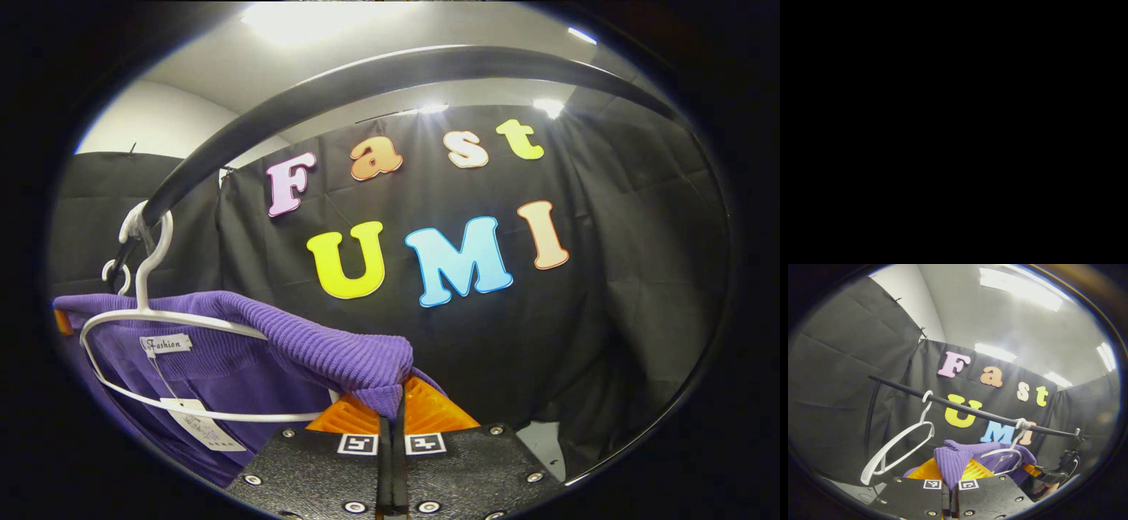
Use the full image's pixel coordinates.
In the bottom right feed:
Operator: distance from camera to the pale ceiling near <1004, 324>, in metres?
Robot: around 2.048 metres
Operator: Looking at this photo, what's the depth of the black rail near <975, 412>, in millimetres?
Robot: around 295 millimetres
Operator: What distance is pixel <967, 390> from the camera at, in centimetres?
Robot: around 118.2 centimetres
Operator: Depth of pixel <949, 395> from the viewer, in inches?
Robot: around 45.6 inches
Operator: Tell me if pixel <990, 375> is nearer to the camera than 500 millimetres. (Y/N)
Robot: N
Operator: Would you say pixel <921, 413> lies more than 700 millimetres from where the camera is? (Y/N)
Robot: Y
